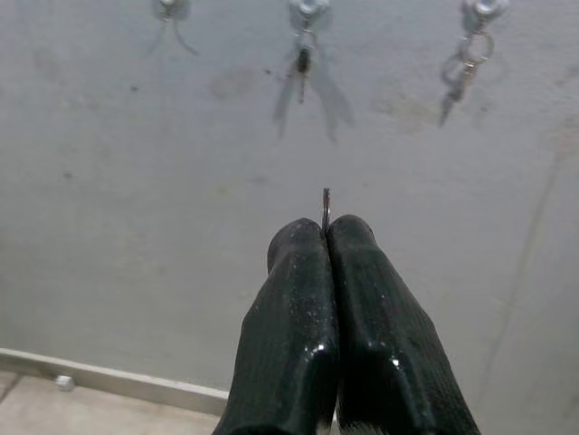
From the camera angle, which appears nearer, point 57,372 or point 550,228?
point 550,228

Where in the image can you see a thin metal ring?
(325, 207)

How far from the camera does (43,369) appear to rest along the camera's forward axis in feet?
3.388

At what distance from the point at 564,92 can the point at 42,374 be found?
1.370m

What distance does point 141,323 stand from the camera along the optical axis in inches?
34.87

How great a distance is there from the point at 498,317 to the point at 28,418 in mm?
1146

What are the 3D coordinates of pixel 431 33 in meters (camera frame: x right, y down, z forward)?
(0.203, -0.245, 0.517)

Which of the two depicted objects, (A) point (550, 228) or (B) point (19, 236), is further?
(B) point (19, 236)

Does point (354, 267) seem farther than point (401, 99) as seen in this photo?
No

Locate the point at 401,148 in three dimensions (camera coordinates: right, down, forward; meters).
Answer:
(0.183, -0.096, 0.594)

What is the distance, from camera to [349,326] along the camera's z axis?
0.062 m

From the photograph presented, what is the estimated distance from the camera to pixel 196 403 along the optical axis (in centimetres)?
94.8

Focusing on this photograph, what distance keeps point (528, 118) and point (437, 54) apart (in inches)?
6.52

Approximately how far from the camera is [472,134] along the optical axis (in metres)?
0.563

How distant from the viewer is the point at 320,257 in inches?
2.91

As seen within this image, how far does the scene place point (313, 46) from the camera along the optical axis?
1.826ft

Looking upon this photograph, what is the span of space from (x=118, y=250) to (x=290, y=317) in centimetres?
86.1

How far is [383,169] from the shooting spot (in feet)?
2.015
